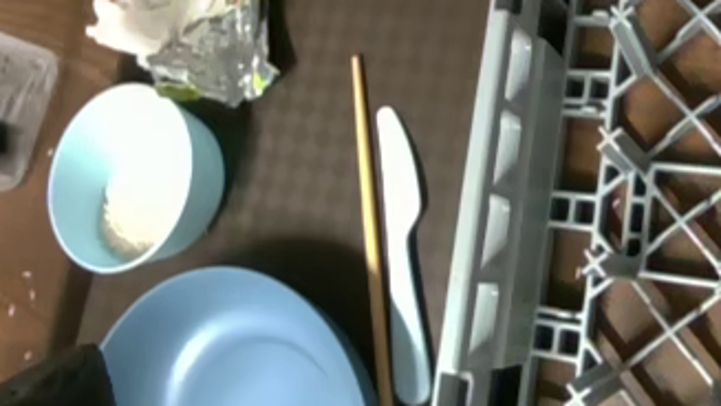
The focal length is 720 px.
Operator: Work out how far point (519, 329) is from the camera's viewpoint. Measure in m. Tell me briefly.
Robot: The camera is separated from point (519, 329) by 0.358 metres.
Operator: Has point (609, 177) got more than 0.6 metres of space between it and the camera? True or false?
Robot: false
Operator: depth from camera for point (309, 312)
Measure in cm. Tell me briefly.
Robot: Along the camera's viewing axis, point (309, 312) is 40.7 centimetres out.
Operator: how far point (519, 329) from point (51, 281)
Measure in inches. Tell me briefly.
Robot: The Euclidean distance from point (519, 329) to point (51, 281) measures 14.4 inches.
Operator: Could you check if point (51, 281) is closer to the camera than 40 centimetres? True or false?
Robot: false
